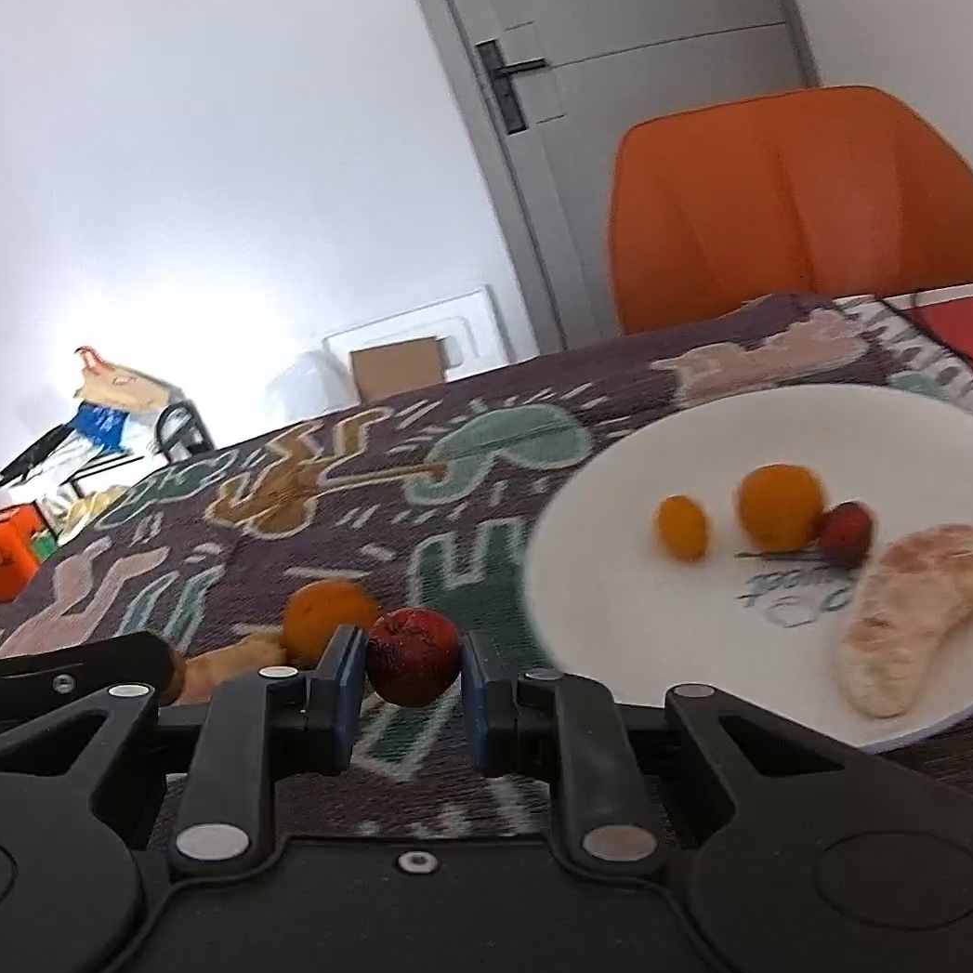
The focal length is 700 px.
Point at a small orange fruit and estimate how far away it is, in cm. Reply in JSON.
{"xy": [681, 525], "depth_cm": 26.7}
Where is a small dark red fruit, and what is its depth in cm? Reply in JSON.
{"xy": [414, 655], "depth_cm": 12.6}
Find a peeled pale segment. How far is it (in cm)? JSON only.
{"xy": [920, 616], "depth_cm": 17.6}
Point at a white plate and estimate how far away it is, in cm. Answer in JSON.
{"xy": [641, 607], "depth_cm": 25.1}
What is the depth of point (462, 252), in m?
1.667
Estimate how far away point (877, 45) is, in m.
0.928
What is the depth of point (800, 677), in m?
0.197
